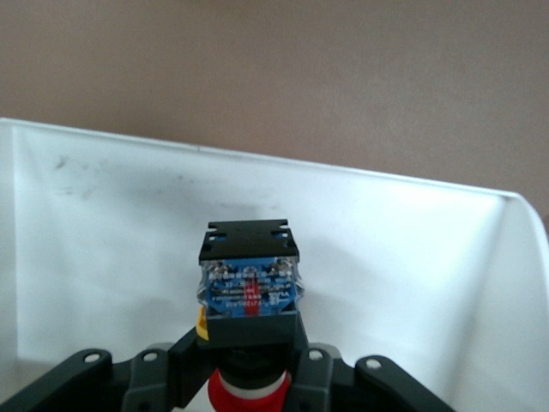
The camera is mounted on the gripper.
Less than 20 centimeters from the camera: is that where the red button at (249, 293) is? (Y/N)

Y

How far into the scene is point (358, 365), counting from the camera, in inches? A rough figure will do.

It's roughly 4 inches from the lens.

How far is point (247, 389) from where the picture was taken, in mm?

About 132 millimeters.

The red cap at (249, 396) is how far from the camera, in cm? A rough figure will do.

It's about 13 centimeters away.

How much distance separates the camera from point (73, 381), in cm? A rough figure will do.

Estimated at 10 centimeters.

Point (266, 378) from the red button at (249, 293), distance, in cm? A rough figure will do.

The distance is about 4 centimeters.

